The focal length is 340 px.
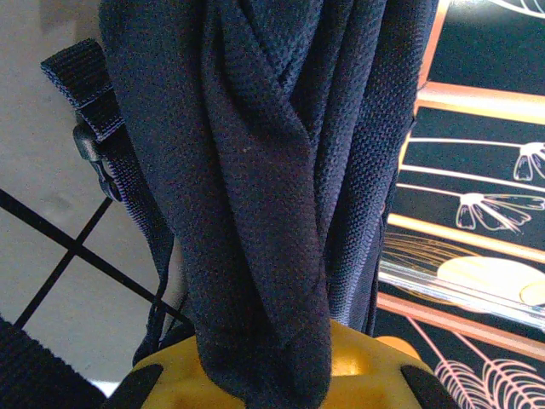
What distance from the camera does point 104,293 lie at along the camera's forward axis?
0.142 m

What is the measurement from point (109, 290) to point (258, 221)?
112mm

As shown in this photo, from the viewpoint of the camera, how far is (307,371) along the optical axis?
6.2 centimetres

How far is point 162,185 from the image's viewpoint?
0.067m

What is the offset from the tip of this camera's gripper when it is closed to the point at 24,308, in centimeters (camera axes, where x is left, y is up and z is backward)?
(8.2, 0.1, -1.5)

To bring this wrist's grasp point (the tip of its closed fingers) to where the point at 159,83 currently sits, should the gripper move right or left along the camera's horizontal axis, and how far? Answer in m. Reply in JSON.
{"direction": "left", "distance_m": 0.023}

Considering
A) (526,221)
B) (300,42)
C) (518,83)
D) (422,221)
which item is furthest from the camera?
(422,221)

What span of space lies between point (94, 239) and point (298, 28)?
0.110 meters

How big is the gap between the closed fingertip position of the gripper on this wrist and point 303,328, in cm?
3.3

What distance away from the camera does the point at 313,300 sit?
65 millimetres

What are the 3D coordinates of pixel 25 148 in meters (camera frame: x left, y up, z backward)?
(0.071, 0.017, -0.097)

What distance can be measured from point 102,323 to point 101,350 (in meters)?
0.014

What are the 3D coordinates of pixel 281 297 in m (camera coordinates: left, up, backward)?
(-0.002, -0.017, -0.063)

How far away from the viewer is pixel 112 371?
16.0cm

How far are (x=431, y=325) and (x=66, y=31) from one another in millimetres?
1000

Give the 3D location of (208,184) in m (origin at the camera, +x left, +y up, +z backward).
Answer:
(0.012, 0.004, -0.064)

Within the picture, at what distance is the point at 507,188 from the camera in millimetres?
560

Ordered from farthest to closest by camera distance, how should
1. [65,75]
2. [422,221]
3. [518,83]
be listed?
[422,221]
[518,83]
[65,75]

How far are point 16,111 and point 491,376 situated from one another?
104.6 cm

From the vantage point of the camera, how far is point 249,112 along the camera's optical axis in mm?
62

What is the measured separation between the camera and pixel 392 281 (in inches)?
37.19

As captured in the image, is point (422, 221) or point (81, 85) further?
point (422, 221)

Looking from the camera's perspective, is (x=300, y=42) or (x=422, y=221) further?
(x=422, y=221)

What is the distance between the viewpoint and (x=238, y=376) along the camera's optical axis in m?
0.061

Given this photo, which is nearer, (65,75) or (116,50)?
(116,50)

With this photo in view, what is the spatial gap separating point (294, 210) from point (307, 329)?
0.023 meters

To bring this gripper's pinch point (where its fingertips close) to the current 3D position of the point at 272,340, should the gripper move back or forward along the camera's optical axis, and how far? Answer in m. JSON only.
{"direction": "back", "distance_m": 0.029}
